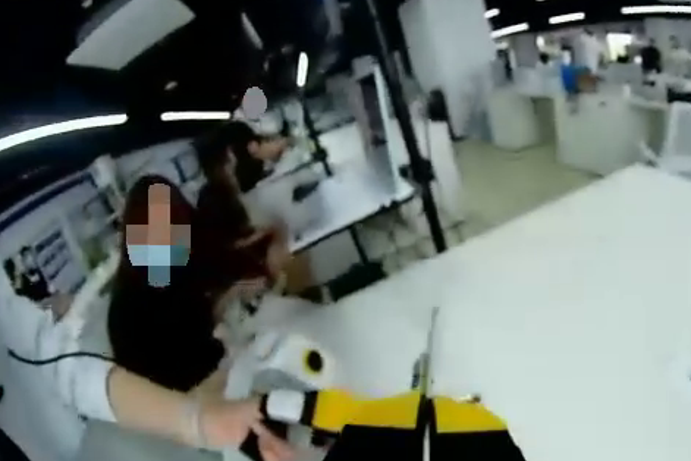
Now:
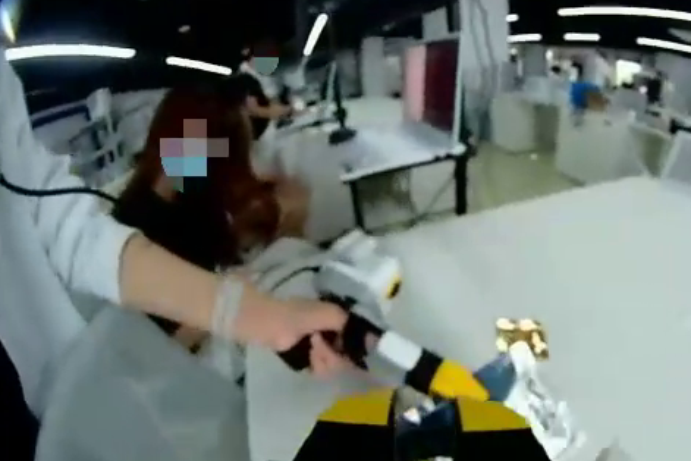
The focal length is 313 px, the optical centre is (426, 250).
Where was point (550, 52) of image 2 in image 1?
[541, 38]
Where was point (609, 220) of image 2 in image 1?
[589, 238]
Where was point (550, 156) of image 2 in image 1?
[553, 148]
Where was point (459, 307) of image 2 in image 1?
[397, 379]
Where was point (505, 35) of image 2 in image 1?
[487, 33]
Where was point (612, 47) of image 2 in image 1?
[599, 22]
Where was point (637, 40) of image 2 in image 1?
[621, 10]
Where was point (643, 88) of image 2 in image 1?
[638, 58]
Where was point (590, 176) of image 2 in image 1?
[595, 165]
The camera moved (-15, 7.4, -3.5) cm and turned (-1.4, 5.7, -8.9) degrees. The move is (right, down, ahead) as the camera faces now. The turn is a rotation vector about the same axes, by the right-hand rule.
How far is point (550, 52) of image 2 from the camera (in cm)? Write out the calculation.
Same point in image 1: (541, 38)
Lens distortion: too large to triangulate
Depth ≈ 345.1 cm
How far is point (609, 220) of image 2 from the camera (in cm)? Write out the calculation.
Same point in image 1: (589, 238)
Lens distortion: too large to triangulate
Depth ≈ 61.8 cm
